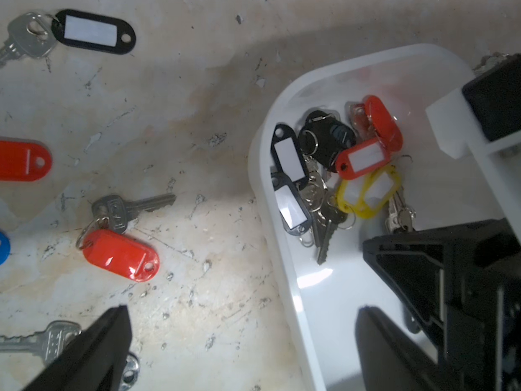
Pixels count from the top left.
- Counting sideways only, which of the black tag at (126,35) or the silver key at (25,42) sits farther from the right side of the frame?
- The silver key.
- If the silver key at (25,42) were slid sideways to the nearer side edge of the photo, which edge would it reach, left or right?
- Left.
